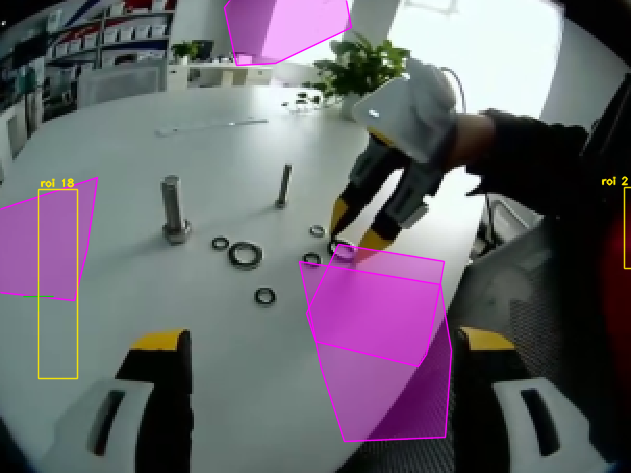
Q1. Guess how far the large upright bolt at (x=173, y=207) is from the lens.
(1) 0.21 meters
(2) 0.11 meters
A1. 1

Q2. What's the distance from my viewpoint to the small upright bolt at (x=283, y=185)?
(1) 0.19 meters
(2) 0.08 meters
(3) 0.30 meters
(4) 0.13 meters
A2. 3

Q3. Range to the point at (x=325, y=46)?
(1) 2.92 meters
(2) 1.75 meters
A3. 1

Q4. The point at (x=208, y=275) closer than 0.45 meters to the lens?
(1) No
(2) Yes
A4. 2

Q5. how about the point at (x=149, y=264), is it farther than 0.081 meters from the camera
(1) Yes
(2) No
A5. 1

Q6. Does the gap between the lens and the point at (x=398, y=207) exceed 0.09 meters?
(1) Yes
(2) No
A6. 1

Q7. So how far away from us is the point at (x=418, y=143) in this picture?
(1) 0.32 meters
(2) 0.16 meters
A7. 2

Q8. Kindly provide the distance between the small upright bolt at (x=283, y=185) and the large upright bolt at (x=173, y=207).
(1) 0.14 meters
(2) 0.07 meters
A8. 1

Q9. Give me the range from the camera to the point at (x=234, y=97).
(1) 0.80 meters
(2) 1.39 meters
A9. 1

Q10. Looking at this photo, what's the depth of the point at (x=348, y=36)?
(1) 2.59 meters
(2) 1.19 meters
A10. 1

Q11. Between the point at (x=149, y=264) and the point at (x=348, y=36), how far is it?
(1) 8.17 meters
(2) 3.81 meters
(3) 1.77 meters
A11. 2

